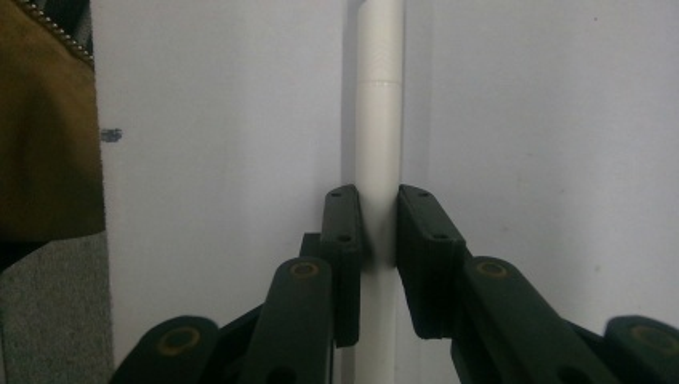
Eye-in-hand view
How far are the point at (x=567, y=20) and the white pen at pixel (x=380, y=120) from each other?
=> 2.9 in.
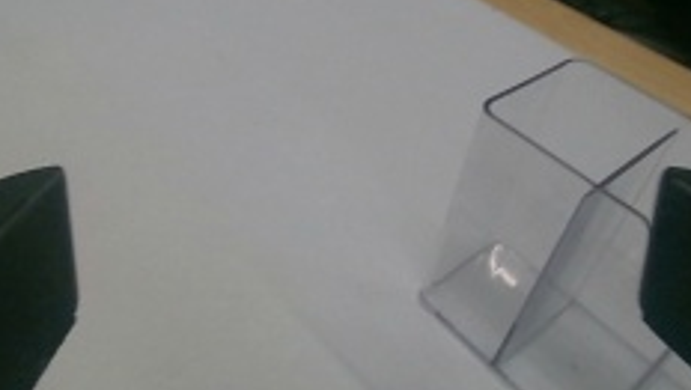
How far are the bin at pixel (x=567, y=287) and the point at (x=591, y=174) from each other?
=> 2.1 in.
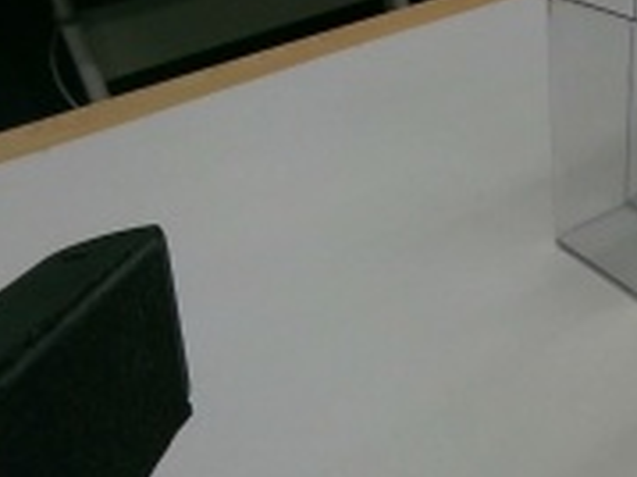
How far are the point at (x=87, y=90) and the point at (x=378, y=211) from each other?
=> 66.6 in.
